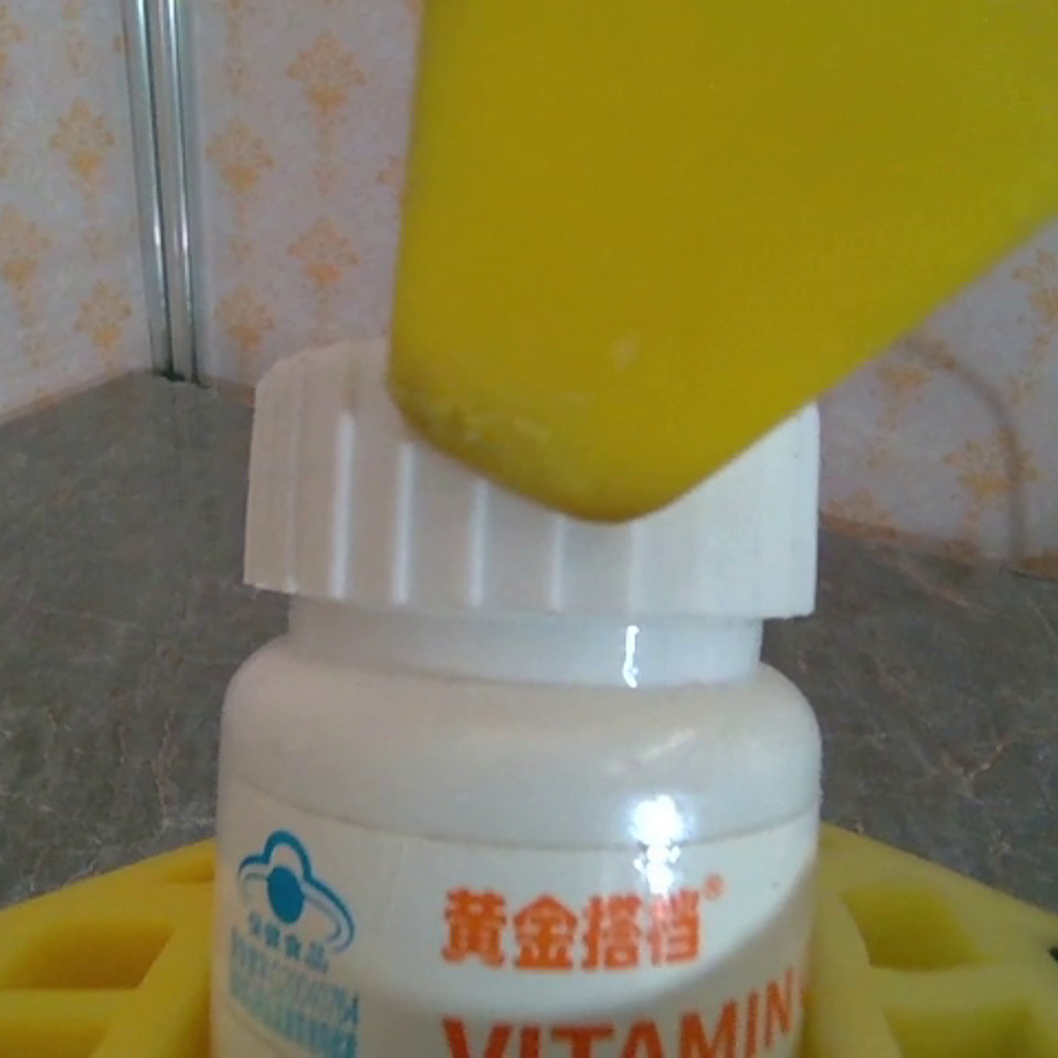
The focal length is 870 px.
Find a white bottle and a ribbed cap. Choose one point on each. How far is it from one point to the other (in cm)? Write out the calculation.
White bottle: at (519, 770), depth ≈ 5.2 cm
Ribbed cap: at (362, 516), depth ≈ 5.4 cm
Difference in the image plane ≈ 1.8 cm
Depth difference = 5.4 - 5.2 = 0.2 cm
Distance = √(difference in the image plane² + depth difference²) = √(1.8² + 0.2²) = 1.8 cm
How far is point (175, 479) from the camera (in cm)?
51.5
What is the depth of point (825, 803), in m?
0.331
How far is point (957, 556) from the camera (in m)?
0.609
